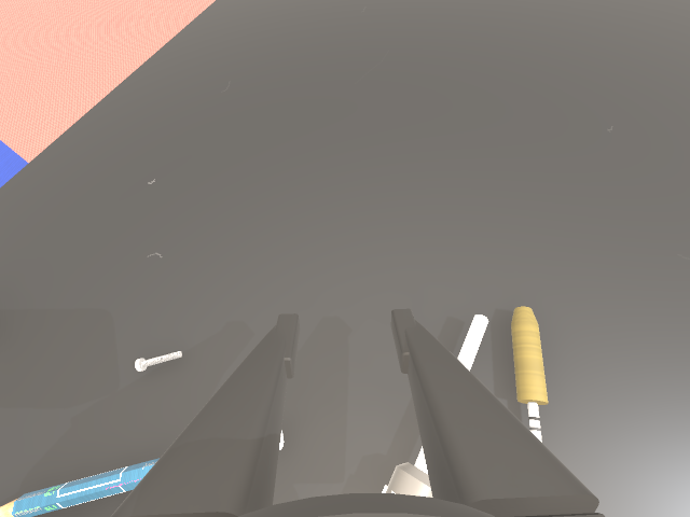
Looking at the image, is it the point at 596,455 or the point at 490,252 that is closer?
the point at 596,455

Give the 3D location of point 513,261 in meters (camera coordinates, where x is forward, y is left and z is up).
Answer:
(0.164, -0.081, -0.001)

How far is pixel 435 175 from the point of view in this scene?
196mm

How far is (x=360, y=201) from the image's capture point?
19.1cm

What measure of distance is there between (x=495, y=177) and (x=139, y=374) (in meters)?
0.206

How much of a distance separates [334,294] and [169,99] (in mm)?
209

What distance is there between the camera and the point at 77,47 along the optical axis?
2106 millimetres

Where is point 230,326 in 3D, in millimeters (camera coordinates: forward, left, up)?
(162, 54, -32)

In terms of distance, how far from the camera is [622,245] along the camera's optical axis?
0.535ft

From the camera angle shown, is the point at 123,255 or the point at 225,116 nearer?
the point at 123,255

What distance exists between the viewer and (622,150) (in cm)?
19.2

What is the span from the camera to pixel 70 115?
1.756 m

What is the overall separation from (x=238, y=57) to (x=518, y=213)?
9.68 inches

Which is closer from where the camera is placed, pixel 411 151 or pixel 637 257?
pixel 637 257

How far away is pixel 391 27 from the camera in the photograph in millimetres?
277

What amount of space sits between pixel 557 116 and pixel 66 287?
11.76 inches

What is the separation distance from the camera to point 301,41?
280 millimetres
